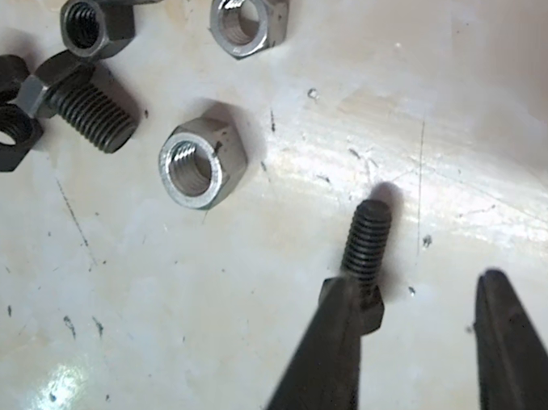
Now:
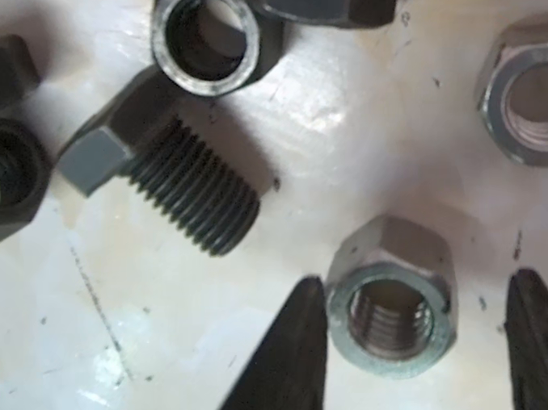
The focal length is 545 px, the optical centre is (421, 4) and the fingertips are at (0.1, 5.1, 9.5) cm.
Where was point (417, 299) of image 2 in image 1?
[204, 155]
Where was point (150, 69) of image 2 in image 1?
[64, 51]
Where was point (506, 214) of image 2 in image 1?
[261, 102]
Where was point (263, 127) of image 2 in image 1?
[136, 80]
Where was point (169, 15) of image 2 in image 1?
[67, 18]
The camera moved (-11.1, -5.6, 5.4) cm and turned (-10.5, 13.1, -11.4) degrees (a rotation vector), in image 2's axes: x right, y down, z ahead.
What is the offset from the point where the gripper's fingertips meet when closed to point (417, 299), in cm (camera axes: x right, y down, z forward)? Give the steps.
Same point in image 1: (204, 155)
Lens distortion: small
Without the rotation = (204, 155) rotated by (10.5, -13.1, 11.4) degrees = (32, 1)
Shift in x = 32 - 417 = -385 px
Pixels from centre = 32 - 421 = -389 px
Depth = (focal length × move right - pixels from centre × move ahead) / shift = (545 × (-11.1) - (-389) × 5.4) / (-385) = (-6049.5 - (-2100.6)) / (-385) = -3948.9 / (-385) = 10.3 cm
Right of the camera ≈ -0.1 cm
Down from the camera ≈ 5.2 cm
From the fingertips = (right, down, depth) - fingertips = (-0.1, 5.2, 10.3) - (0.1, 5.1, 9.5) = (-0.2, 0.1, 0.8) cm
Between the fingers? maybe
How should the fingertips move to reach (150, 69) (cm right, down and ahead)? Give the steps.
Same point in image 1: (64, 51)
Lens distortion: small
Without the rotation = (64, 51) rotated by (10.5, -13.1, 11.4) degrees = (-149, -152)
Shift in x = -149 - 150 = -299 px
Pixels from centre = -149 - 421 = -570 px
Depth = (focal length × move right - pixels from centre × move ahead) / shift = (545 × (-11.1) - (-570) × 5.4) / (-299) = (-6049.5 - (-3078)) / (-299) = -2971.5 / (-299) = 9.9 cm
Right of the camera = (x - centre x) × depth / focal length = (150 - 421) × 9.9 / 545 = -4.9 cm
Down from the camera = (y - centre y) × depth / focal length = (69 - 4) × 9.9 / 545 = 1.2 cm
From the fingertips = (right, down, depth) - fingertips = (-4.9, 1.2, 9.9) - (0.1, 5.1, 9.5) = (-5.0, -3.9, 0.4) cm
Between the fingers? no
